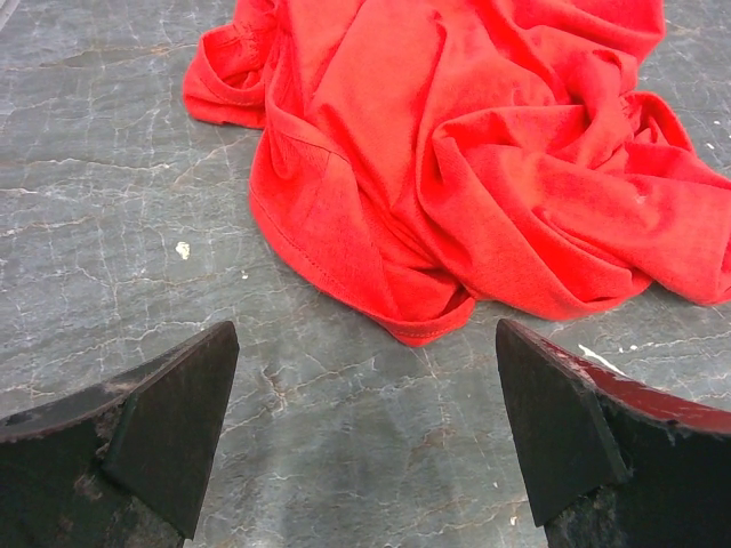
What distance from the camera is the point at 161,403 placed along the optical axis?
0.095 meters

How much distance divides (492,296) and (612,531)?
0.127 m

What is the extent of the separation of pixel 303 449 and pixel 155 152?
0.182m

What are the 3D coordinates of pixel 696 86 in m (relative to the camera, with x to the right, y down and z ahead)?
(0.235, -0.136, 0.320)

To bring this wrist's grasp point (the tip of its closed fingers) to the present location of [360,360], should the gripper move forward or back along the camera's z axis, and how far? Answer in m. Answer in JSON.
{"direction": "forward", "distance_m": 0.054}

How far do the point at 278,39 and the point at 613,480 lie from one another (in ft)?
0.919

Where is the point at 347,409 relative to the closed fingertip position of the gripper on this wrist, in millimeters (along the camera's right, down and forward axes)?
(-8, 39, 43)

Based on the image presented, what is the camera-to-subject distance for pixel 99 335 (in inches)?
7.81

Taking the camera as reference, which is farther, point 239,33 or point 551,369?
point 239,33

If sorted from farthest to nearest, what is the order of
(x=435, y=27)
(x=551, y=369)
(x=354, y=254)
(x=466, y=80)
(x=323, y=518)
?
(x=435, y=27) > (x=466, y=80) > (x=354, y=254) > (x=323, y=518) > (x=551, y=369)

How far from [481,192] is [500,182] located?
13 mm

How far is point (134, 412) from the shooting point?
8.4 cm

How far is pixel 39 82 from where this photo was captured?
0.269m

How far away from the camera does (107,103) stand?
0.266 metres

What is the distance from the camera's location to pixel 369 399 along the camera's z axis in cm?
19.5

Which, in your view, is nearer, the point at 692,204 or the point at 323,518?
the point at 323,518

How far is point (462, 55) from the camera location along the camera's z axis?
0.248 meters

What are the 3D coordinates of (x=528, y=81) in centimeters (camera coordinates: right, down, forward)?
(8.8, -10.8, 25.0)

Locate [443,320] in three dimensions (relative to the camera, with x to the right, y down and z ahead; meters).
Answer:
(0.032, 0.021, 0.198)

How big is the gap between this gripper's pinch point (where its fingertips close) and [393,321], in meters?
0.047

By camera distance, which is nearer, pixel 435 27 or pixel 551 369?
pixel 551 369

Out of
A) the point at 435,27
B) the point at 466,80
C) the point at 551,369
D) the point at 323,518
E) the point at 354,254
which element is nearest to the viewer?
the point at 551,369

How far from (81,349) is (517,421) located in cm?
18.3

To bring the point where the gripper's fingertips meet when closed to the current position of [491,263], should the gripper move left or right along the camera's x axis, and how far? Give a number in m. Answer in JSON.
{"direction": "right", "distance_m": 0.054}

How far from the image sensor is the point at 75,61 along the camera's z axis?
0.921 feet

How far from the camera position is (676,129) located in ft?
0.868

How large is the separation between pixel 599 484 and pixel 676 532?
1.7cm
